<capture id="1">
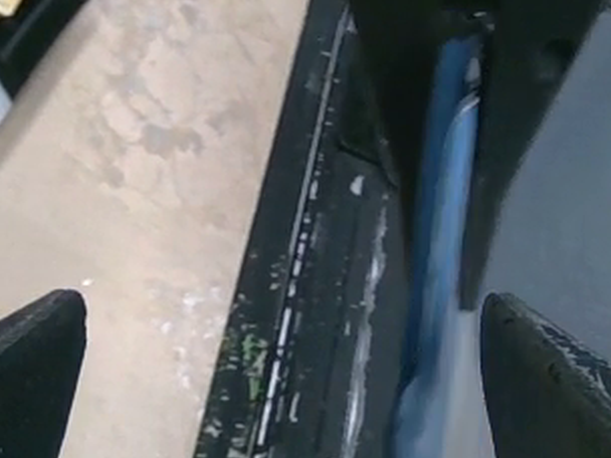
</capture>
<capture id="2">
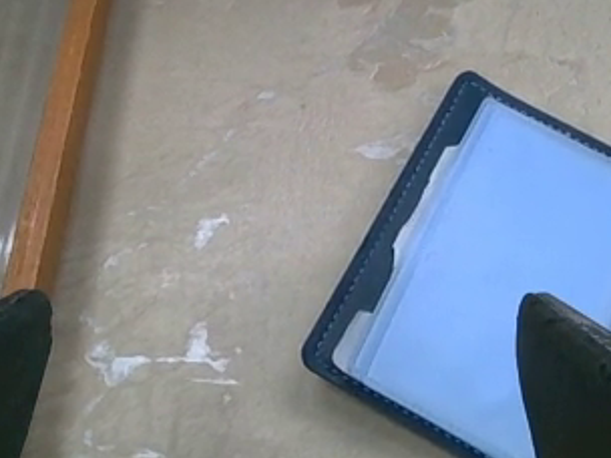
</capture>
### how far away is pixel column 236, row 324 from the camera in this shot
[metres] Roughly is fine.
~0.23 m

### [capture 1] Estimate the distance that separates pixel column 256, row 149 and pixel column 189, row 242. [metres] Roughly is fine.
~0.10 m

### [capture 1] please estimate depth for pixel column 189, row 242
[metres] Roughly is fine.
~0.56 m

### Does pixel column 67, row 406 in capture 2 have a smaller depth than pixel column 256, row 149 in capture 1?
yep

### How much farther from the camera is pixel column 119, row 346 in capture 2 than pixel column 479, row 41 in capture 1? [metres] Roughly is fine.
0.08 m

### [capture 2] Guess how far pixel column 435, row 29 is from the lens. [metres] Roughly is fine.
~0.27 m

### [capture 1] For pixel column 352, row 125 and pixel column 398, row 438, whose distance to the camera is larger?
pixel column 352, row 125

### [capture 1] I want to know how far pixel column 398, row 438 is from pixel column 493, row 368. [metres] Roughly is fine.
~0.02 m

